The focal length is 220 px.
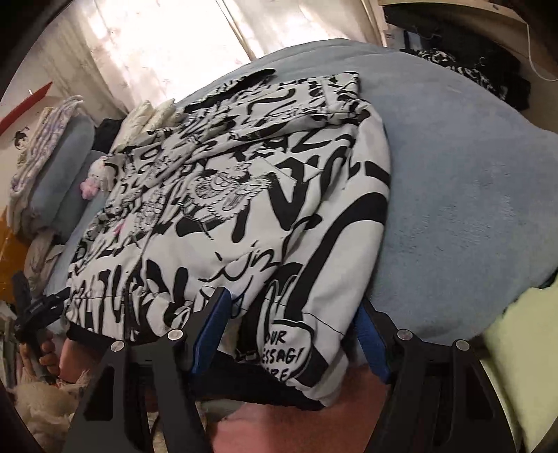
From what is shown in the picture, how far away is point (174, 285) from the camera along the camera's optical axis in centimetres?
18.0

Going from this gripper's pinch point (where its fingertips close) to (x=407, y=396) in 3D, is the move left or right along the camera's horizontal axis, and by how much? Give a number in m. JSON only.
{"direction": "right", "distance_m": 0.036}

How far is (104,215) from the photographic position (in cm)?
47.9

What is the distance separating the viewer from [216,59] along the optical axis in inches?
49.60

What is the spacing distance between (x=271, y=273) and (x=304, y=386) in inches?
3.09

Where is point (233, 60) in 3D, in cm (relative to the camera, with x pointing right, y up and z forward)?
(-40.7, 144.9, 130.3)

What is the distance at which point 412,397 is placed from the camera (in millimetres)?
41

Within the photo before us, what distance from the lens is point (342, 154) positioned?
217mm

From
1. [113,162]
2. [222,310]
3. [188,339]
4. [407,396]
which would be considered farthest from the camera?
[113,162]

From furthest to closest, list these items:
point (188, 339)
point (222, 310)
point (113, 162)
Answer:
point (113, 162)
point (222, 310)
point (188, 339)

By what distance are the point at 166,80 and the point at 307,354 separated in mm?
2122

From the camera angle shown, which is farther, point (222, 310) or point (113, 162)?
point (113, 162)

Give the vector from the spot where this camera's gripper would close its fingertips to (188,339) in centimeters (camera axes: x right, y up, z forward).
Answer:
(-3.9, -0.5, -5.5)

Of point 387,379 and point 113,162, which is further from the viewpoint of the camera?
point 113,162

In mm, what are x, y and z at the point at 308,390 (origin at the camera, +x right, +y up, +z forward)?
(14, -85, 96)

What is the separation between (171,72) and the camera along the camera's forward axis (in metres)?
1.25

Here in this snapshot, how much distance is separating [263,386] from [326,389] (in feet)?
0.15

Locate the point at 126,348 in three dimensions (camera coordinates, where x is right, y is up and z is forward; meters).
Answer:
(-0.062, -0.045, 0.060)

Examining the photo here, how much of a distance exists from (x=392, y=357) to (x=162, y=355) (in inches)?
3.38

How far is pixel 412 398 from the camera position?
40mm

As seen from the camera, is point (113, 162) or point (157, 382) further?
point (113, 162)

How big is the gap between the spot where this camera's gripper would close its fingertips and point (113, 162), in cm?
83.8

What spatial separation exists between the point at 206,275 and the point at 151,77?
2.07 meters

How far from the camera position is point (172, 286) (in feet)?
0.59

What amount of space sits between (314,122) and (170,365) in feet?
1.08

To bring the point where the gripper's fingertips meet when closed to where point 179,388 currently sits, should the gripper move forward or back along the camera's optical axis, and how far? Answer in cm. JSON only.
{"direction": "back", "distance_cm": 8.2}

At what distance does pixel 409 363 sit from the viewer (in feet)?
0.18
